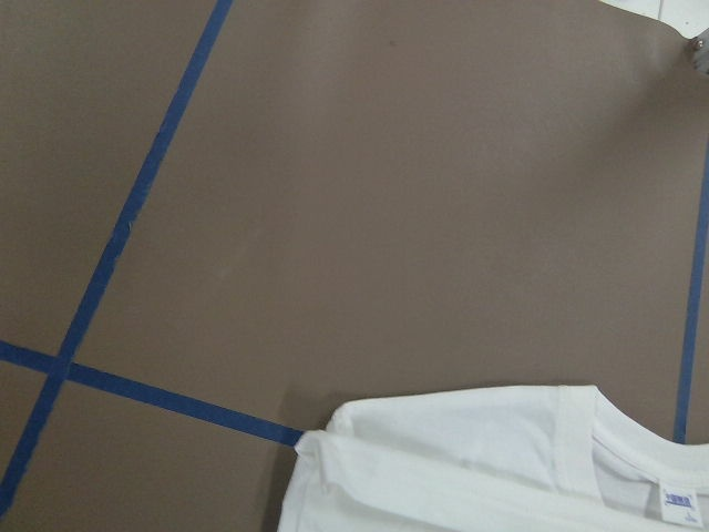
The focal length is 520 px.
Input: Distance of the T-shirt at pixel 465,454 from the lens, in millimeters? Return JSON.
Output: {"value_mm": 324}
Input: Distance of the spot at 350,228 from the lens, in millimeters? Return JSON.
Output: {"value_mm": 344}
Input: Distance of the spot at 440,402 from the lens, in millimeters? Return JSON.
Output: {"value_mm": 329}
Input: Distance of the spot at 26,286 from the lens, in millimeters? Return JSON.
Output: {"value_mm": 297}
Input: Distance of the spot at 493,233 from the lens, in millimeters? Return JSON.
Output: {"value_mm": 363}
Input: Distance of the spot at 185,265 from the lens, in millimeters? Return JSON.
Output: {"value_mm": 317}
